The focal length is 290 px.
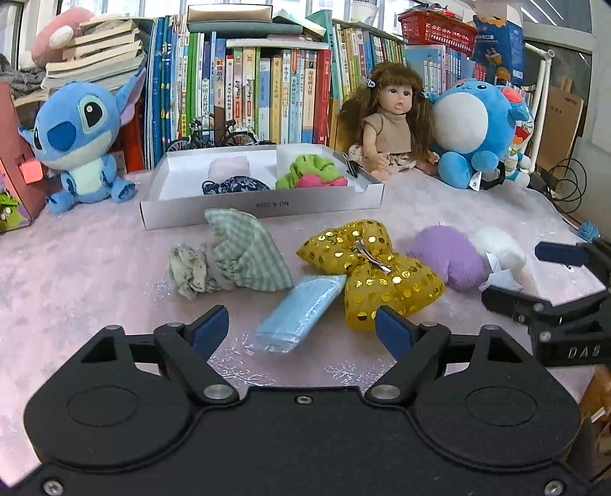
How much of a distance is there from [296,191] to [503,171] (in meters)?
0.498

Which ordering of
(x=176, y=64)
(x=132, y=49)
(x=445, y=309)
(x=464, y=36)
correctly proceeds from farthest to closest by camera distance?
(x=464, y=36) > (x=176, y=64) > (x=132, y=49) > (x=445, y=309)

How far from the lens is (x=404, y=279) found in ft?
0.618

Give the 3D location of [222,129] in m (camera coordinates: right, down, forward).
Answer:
(-0.157, -0.215, 0.507)

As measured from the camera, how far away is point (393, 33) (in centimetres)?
70.5

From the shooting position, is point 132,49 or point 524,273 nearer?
point 524,273

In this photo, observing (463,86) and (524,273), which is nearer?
(524,273)

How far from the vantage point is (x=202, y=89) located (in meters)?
0.453

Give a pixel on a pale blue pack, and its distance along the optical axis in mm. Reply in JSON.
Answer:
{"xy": [300, 314], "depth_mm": 182}

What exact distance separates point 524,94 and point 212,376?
1.014 metres

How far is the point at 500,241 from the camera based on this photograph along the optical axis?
0.825 ft

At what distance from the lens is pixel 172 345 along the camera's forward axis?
0.253 feet

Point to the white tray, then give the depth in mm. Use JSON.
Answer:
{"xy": [264, 208], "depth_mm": 319}

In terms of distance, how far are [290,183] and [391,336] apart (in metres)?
0.278

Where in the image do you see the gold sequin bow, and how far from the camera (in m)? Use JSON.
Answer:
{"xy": [368, 267], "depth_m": 0.206}

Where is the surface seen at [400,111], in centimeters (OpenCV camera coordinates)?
(18.1, -23.9, 47.3)

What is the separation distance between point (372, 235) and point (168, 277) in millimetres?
179

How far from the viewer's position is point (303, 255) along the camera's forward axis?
243 mm

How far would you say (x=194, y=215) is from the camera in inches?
11.67

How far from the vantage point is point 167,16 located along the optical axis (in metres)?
0.327
